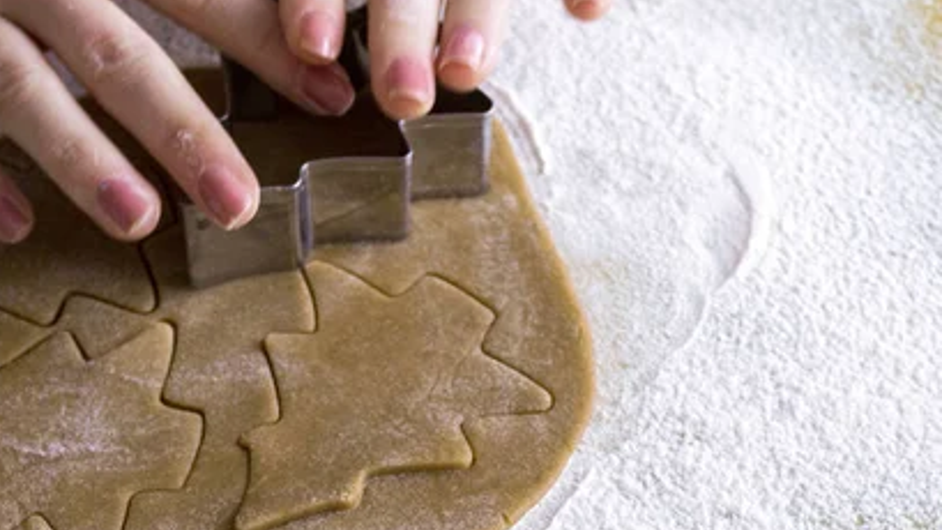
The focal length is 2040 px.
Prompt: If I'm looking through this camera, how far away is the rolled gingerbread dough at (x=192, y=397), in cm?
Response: 45.6

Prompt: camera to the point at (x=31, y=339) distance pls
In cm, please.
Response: 47.0

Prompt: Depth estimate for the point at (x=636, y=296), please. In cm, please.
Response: 47.8

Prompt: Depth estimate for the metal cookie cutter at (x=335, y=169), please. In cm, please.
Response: 46.8

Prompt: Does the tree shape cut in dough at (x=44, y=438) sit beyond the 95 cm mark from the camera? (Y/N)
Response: N

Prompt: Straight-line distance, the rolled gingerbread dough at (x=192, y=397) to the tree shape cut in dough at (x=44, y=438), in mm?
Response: 34

